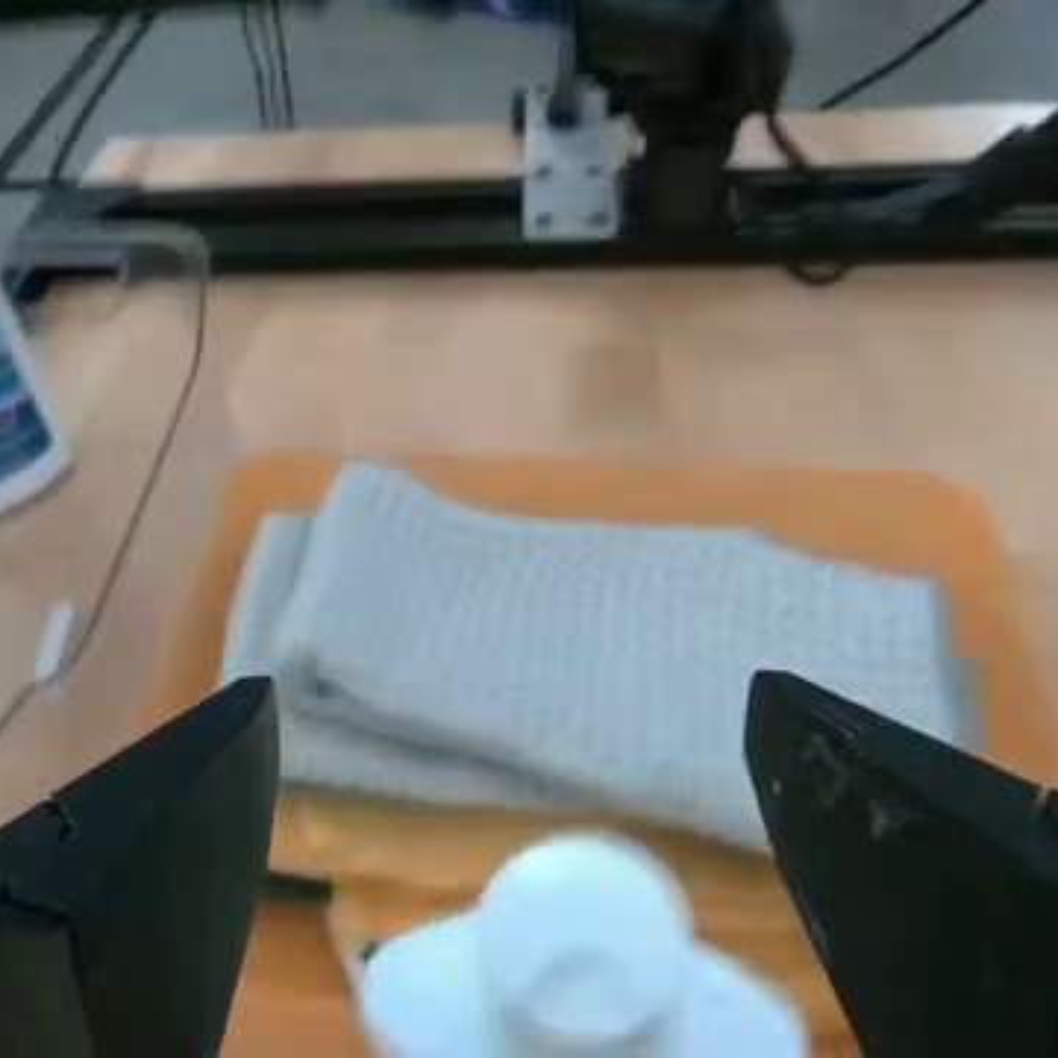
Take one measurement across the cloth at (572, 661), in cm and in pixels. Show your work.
Actual size ≈ 21.4 cm
Edges: (235, 607), (978, 726)
Size in the image = √((978 - 235)² + (726 - 607)²) = 752 px
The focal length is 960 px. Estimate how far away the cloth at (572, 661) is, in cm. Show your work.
Distance = focal length · actual size / size in the image = 960 · 21.4 / 752 = 27.3 cm
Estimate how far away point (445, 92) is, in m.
2.509
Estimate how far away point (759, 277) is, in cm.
50.2
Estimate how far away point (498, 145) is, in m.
0.613
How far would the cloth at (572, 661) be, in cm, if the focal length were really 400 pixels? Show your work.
Distance = focal length · actual size / size in the image = 400 · 21.4 / 752 = 11.4 cm
